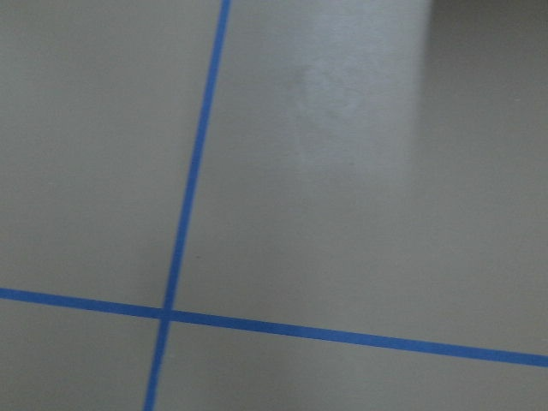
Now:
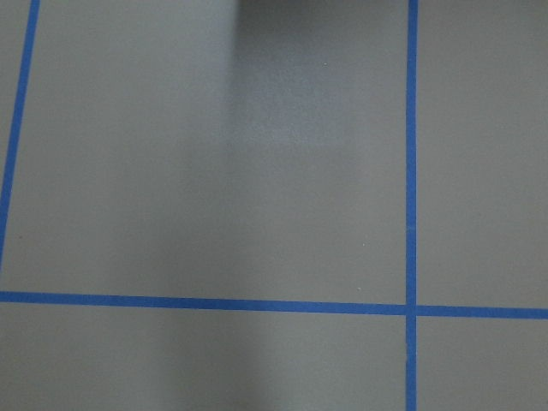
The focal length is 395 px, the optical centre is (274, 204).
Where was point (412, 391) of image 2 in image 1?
out of view
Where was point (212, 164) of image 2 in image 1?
[303, 191]
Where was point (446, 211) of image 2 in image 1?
[534, 257]
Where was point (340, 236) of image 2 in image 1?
[426, 273]
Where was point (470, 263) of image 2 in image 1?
out of view
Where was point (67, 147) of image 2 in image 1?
[162, 163]
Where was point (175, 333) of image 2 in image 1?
[258, 356]
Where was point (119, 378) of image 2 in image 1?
[199, 397]
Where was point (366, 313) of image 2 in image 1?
[449, 354]
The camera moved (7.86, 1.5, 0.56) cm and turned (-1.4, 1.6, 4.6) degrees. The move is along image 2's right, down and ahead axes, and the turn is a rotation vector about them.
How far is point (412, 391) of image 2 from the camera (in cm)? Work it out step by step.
Same point in image 1: out of view, so can't triangulate
Estimated depth ≈ 37.0 cm
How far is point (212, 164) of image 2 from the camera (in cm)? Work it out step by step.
Same point in image 1: (303, 191)
Lens distortion: small
With the camera's turn undone = (303, 191) rotated by (1.4, -1.6, -4.6) degrees = (290, 180)
Shift in x = 290 − 212 = 78 px
Pixels from centre = 290 − 274 = 16 px
Depth = (focal length × move right − pixels from centre × move ahead) / shift = (395 × 7.86 − 16 × 0.56) / 78 = (3104.7 − 8.96) / 78 = 3095.74 / 78 = 39.7 cm
